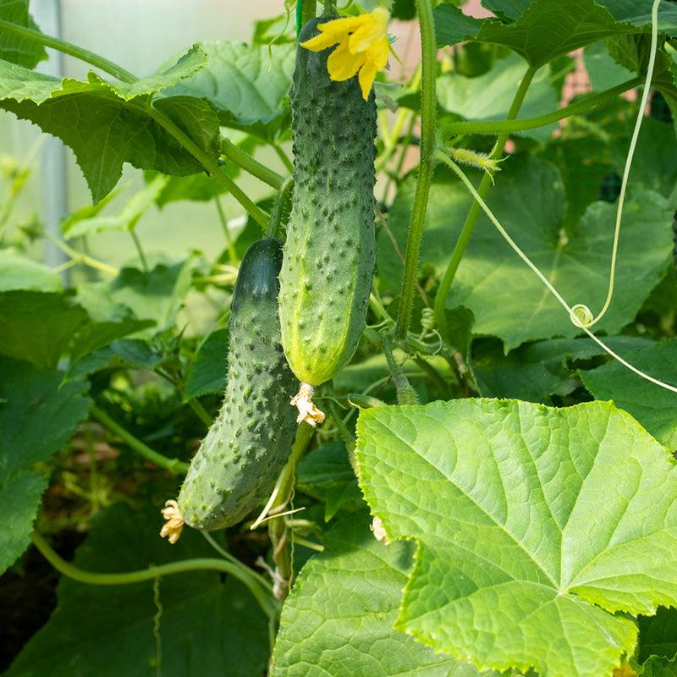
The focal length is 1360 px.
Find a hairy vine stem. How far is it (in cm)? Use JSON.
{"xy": [476, 211], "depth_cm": 56.6}
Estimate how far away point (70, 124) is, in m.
0.527
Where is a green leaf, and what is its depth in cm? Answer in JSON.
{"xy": [539, 366], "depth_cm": 63.5}
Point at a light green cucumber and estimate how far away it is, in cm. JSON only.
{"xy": [327, 220], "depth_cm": 46.6}
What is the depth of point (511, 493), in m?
0.477
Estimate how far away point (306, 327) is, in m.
0.463
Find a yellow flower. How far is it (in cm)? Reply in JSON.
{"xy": [355, 46], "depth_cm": 43.7}
